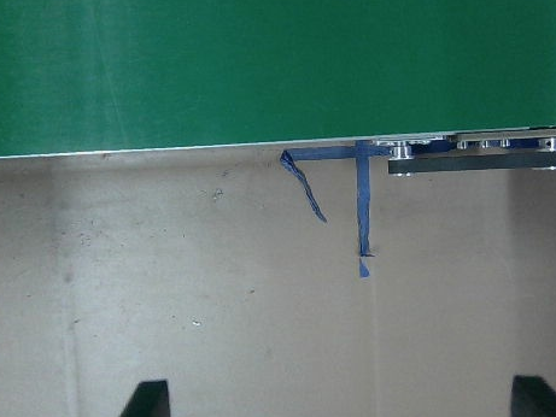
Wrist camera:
the spot at x=205, y=30 depth value:
0.376 metres.
viewer distance to the spot at x=109, y=388:
0.475 metres.
distance camera to the spot at x=216, y=169:
0.455 metres.
viewer distance to the spot at x=270, y=275:
0.460 metres.
camera range to the spot at x=186, y=168:
0.456 metres.
real distance the spot at x=259, y=211 to the spot at x=368, y=309:
0.119 metres.
depth of the spot at x=368, y=309:
0.457 metres.
